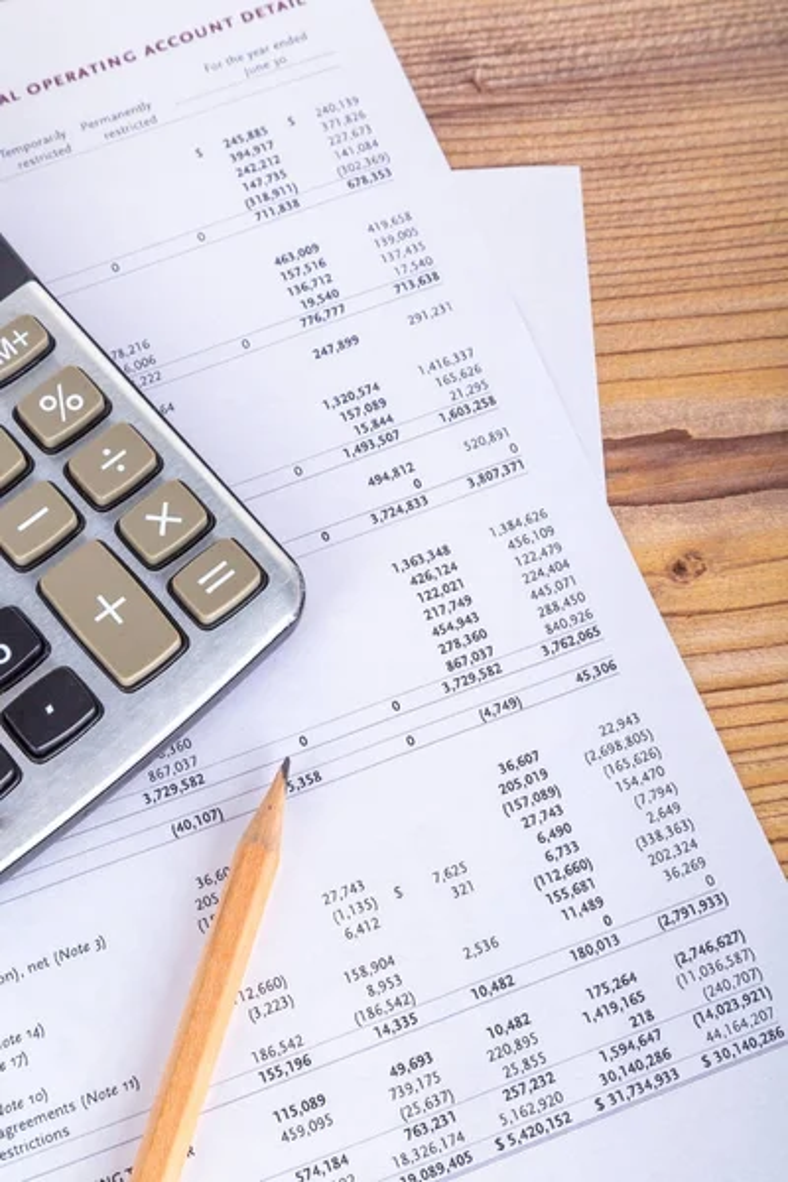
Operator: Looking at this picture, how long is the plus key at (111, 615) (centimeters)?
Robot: around 2 centimeters
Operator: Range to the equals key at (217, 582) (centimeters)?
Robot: around 32 centimeters
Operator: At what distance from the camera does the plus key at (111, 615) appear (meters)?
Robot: around 0.32 meters
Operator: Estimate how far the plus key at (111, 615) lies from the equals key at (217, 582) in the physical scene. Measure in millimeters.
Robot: around 17 millimeters
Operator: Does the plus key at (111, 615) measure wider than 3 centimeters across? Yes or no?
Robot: no
